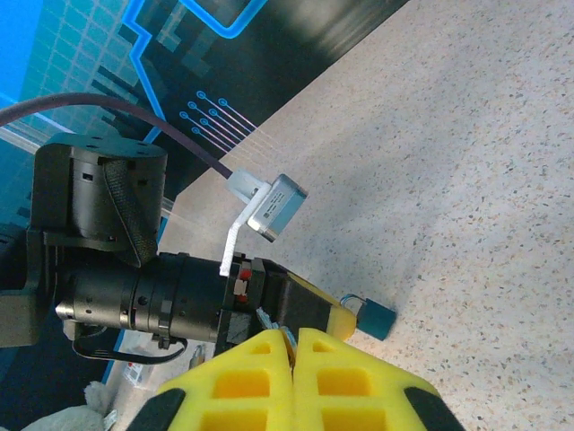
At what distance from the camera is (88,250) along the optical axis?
0.739ft

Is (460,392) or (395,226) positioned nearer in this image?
(460,392)

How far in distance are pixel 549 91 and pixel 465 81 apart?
8.4cm

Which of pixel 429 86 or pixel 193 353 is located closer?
pixel 429 86

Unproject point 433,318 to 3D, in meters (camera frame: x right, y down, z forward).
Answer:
(0.103, 0.070, 0.248)

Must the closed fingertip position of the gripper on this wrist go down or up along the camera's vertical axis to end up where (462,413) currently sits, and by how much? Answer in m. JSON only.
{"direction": "down", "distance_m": 0.081}

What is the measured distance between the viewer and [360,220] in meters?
0.354

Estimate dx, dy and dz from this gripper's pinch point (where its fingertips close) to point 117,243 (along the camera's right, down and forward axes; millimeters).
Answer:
(-103, -20, 114)

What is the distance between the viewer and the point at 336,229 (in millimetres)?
376

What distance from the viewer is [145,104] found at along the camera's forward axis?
2.359 ft

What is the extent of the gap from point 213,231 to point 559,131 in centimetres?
52.8

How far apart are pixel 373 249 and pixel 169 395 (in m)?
0.279

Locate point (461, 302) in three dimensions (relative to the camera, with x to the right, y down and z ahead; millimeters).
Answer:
(118, 56, 238)

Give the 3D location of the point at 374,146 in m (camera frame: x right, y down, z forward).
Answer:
(0.096, -0.081, 0.392)

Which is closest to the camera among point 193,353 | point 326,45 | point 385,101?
point 385,101

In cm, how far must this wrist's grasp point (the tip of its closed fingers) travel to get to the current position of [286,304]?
14.3

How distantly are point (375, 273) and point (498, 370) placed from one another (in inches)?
4.78

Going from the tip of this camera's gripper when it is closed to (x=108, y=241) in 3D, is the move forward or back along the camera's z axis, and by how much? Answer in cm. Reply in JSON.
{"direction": "forward", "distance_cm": 11.2}

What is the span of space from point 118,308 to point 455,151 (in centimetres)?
28.7

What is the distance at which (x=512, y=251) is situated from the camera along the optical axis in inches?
8.94

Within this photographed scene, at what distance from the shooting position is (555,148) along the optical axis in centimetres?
23.6

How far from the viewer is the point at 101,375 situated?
0.782m

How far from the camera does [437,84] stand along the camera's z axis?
0.358m

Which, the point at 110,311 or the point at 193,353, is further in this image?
the point at 193,353

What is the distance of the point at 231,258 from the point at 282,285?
0.128 ft

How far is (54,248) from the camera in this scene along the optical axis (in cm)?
20.8

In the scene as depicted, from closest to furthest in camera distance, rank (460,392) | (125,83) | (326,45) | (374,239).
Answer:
1. (460,392)
2. (374,239)
3. (326,45)
4. (125,83)
